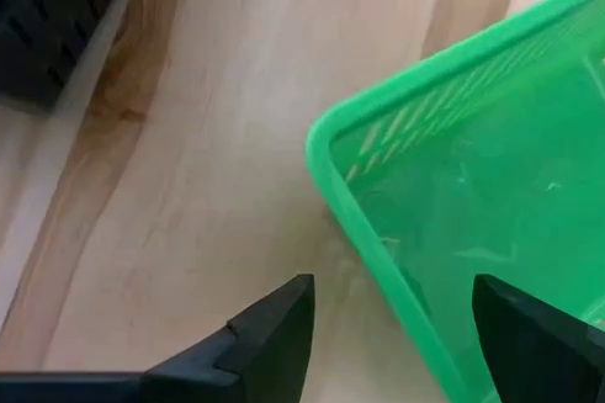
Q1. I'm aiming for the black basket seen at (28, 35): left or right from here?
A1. Left.

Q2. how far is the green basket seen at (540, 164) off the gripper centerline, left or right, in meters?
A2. Right: 0.065 m.

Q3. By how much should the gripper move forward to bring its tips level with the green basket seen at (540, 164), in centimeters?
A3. 7.3 cm.

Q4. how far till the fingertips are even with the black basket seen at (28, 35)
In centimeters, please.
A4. 2.1 cm.

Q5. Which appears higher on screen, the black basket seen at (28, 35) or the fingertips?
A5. The black basket seen at (28, 35).

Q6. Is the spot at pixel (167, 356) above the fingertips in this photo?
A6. No.

